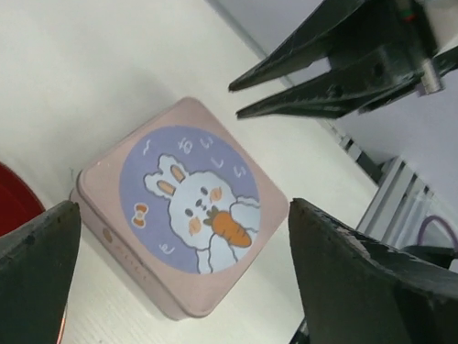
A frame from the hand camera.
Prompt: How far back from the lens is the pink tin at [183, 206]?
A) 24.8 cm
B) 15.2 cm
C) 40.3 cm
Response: C

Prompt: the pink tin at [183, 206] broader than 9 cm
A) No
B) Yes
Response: B

